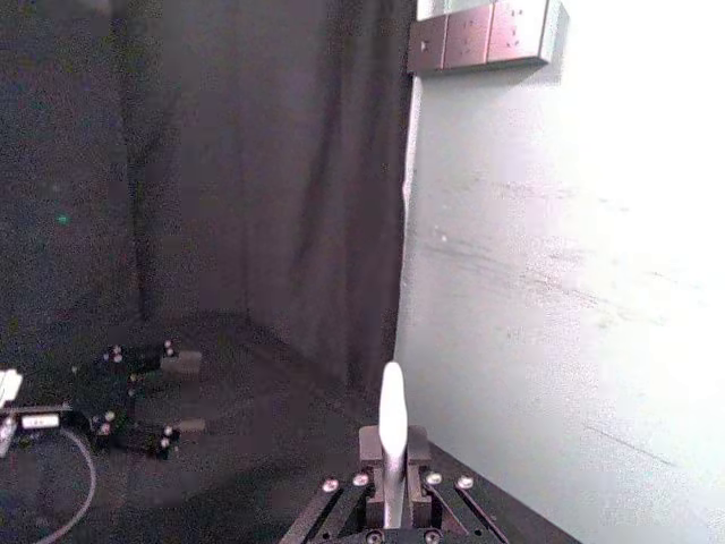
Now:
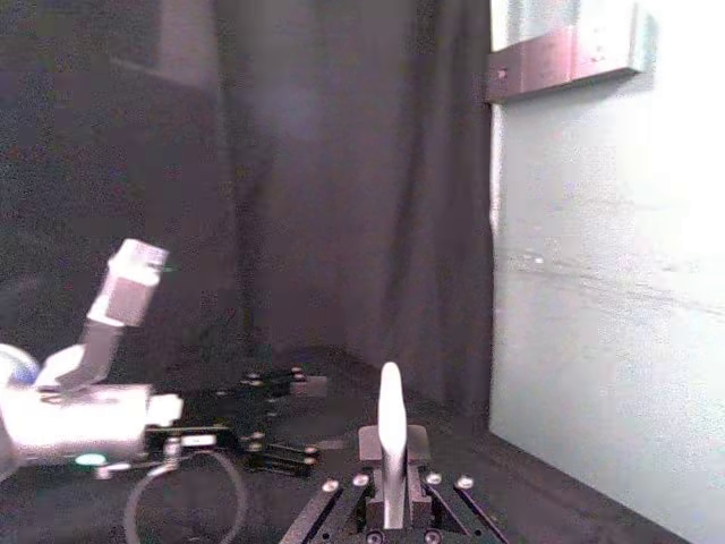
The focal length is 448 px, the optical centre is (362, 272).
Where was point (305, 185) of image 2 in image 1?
[209, 141]
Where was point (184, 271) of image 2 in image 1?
[64, 225]
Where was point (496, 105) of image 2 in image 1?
[416, 78]
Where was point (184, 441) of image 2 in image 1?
[23, 423]
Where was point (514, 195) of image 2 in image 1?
[428, 171]
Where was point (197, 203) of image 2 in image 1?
[82, 150]
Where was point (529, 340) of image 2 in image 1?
[431, 314]
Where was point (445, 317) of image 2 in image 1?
[352, 288]
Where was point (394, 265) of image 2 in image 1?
[303, 233]
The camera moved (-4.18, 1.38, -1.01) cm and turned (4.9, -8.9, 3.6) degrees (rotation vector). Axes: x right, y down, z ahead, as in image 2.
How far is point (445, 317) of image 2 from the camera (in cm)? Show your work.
In image 1: (352, 288)
Lens distortion: small
Without the rotation = (352, 288) rotated by (-4.9, 8.9, -3.6) degrees = (424, 325)
Disparity in x = 424 - 445 = -21 px
Pixels from centre = 424 - 362 = 62 px
Depth = (focal length * move right - pixels from centre * move ahead) / disparity = (448 * (-4.18) - 62 * (-1.01)) / (-21) = (-1872.64 - (-62.62)) / (-21) = -1810.02 / (-21) = 86.2 cm
